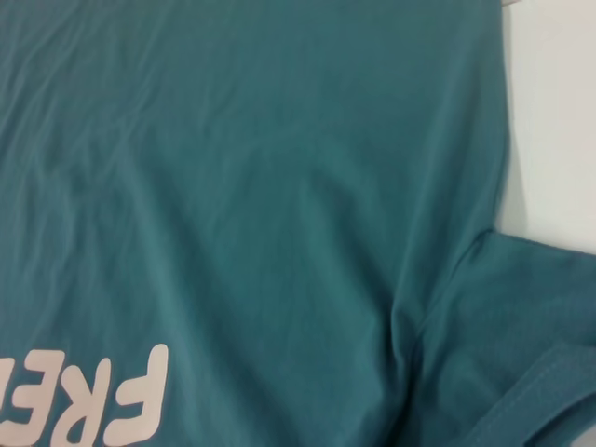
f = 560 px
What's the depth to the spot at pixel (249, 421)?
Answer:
Approximately 9.6 inches.
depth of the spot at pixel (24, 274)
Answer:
Approximately 14.5 inches.
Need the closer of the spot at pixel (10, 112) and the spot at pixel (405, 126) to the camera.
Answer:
The spot at pixel (405, 126).
